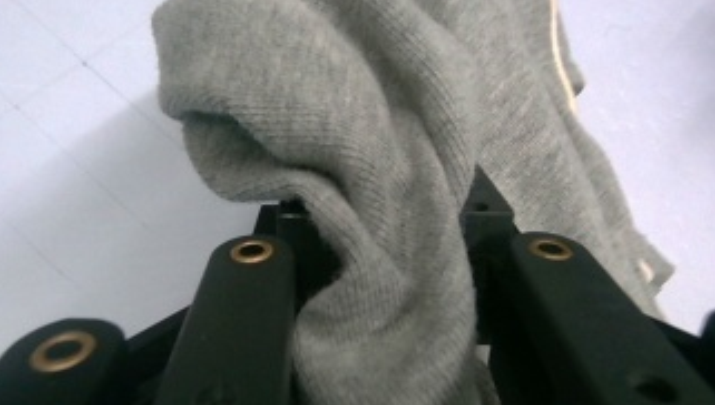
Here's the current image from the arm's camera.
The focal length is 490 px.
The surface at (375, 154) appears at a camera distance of 0.088 meters.
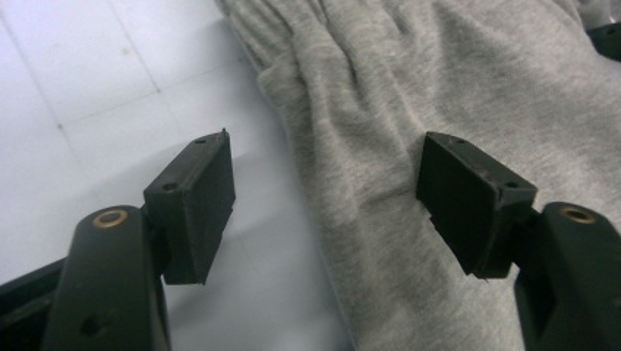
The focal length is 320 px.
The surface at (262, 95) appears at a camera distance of 0.113 meters.
